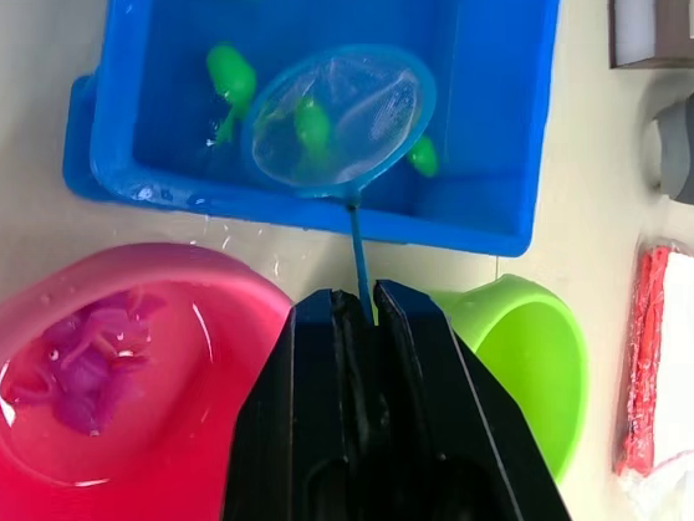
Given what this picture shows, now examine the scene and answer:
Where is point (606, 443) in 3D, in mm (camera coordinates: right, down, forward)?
(233, 164, 443)

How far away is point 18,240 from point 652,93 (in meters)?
0.515

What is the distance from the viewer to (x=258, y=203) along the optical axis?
173 mm

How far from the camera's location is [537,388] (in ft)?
0.896

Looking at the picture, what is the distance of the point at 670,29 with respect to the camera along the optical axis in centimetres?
38.9

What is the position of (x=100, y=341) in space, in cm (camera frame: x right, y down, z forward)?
(-9.1, 3.0, 17.5)

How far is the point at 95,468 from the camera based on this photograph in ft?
0.588

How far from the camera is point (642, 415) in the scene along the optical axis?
0.453 meters

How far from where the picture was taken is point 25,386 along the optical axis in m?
0.164

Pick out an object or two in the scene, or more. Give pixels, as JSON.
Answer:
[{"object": "green fish", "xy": [311, 122]}]

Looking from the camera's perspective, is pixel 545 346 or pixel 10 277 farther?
pixel 545 346

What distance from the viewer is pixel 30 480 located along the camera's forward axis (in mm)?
165

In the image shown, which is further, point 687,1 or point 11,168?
point 687,1

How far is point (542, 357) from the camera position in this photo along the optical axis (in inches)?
10.57

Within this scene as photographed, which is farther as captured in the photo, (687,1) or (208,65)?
(687,1)

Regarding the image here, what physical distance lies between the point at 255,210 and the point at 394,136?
0.058 meters

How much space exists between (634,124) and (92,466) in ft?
1.607

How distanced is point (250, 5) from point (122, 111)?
4.09 inches
